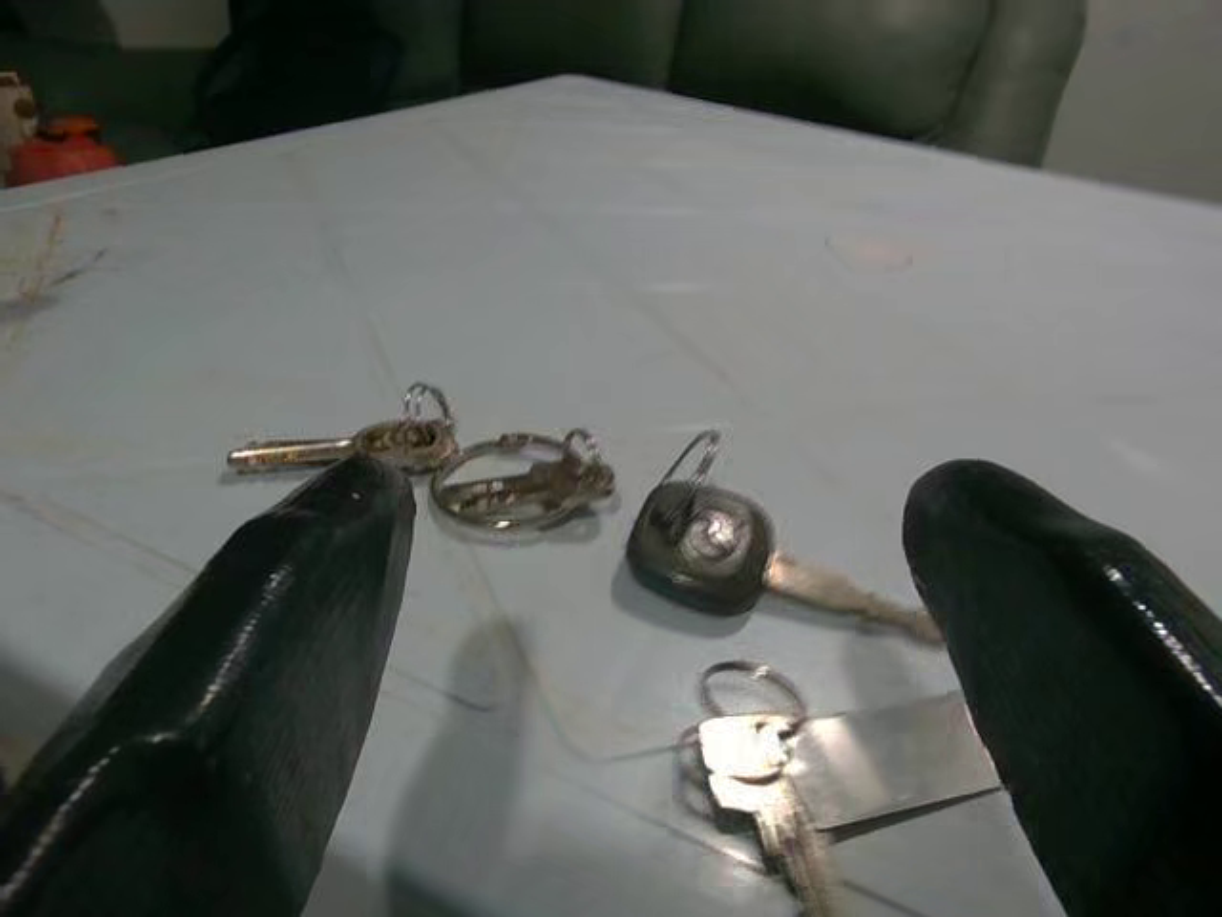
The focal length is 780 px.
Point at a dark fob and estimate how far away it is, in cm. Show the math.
Pixel: (701, 539)
Edges: (634, 524), (766, 568)
Span in pixels = √((766 − 634)² + (568 − 524)²) = 139 px
Actual span ≈ 3.2 cm
Distance = focal length × actual span ÷ span in pixels = 780 × 3.2 ÷ 139 = 18.0 cm
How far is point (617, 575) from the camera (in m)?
0.181
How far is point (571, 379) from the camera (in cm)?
26.0
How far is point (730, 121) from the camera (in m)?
0.719
